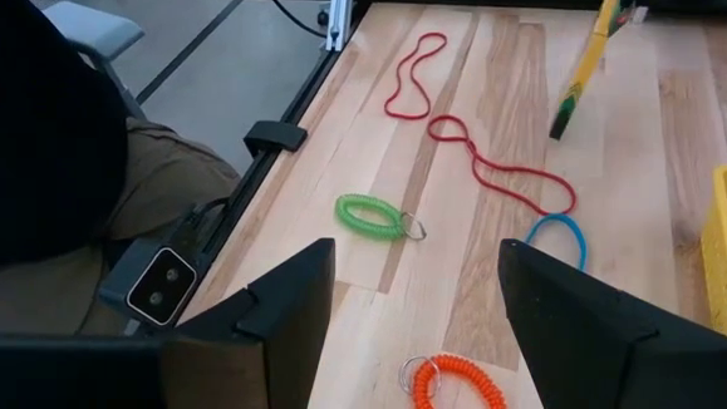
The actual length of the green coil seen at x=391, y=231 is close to 6 centimeters.
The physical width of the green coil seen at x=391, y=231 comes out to 3 centimeters.
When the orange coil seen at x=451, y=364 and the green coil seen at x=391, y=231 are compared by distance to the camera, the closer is the orange coil.
